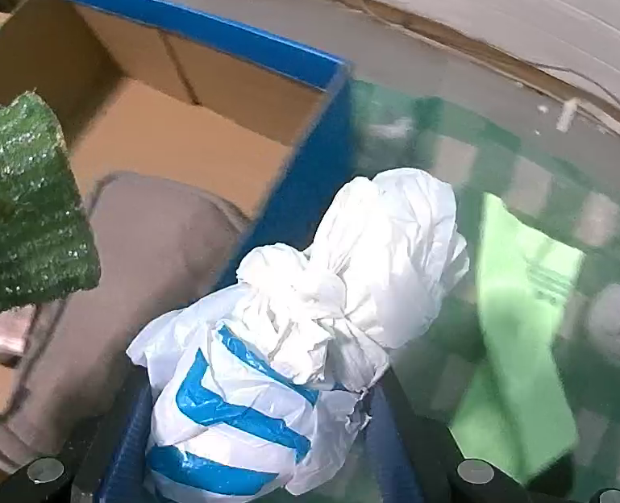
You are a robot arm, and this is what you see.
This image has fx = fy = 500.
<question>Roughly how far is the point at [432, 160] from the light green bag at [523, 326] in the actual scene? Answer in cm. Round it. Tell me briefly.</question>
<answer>Just about 12 centimetres.</answer>
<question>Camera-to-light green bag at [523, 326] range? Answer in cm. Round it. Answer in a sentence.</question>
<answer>I'd estimate 29 centimetres.</answer>
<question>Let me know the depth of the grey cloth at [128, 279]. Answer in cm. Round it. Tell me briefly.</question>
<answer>Approximately 27 centimetres.</answer>
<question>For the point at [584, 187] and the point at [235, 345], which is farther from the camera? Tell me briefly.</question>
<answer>Looks like the point at [584, 187].</answer>
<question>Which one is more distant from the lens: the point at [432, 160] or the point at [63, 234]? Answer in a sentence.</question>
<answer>It would be the point at [432, 160].</answer>
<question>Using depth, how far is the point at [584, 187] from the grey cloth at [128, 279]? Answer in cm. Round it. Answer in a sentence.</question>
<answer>It's about 30 centimetres.</answer>
